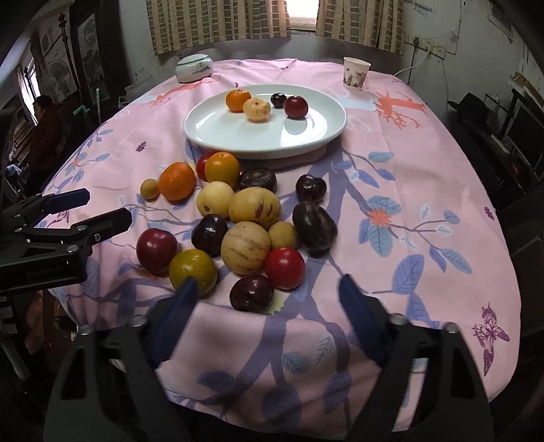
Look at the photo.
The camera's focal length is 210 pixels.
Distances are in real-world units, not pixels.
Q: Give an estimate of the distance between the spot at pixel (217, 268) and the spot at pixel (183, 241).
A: 4.9 centimetres
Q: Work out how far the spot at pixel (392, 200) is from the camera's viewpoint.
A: 21.1 centimetres
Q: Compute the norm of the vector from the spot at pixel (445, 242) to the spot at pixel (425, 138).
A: 22.8 centimetres
